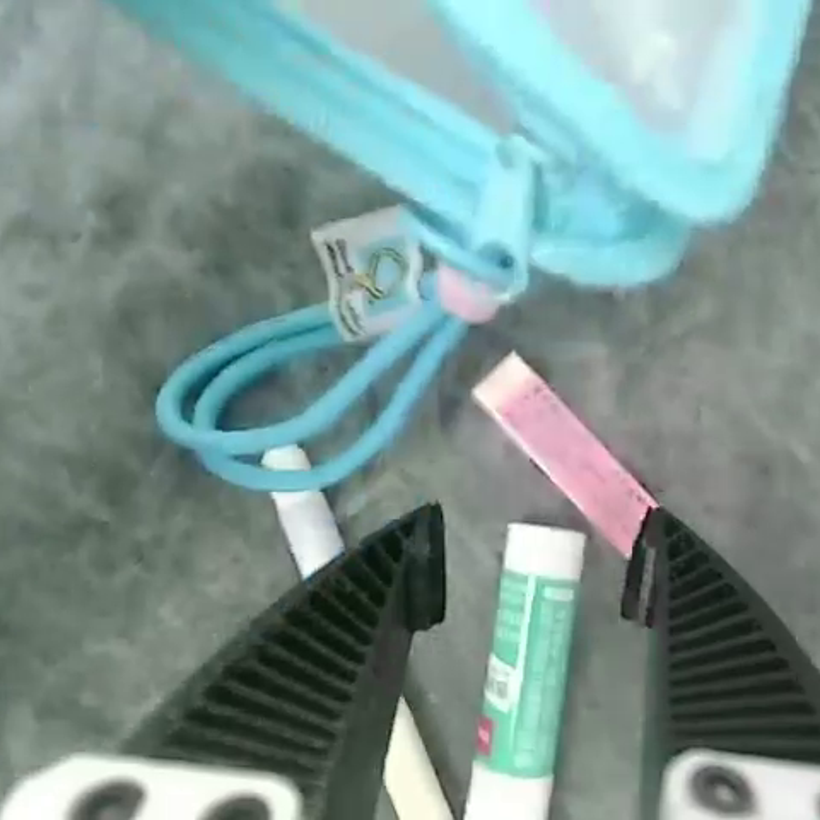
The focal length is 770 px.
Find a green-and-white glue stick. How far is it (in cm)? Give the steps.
Position in the image: (521, 675)
Edges: (487, 669), (566, 681)
Size in the image = √((566 - 487)² + (681 - 669)²) = 80 px
True size ≈ 2.0 cm
Distance = focal length × true size / size in the image = 770 × 2.0 / 80 = 19.2 cm
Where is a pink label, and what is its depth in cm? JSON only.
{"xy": [564, 448], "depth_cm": 20.3}
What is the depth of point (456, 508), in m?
0.205
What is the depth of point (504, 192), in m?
0.110
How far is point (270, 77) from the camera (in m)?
0.112
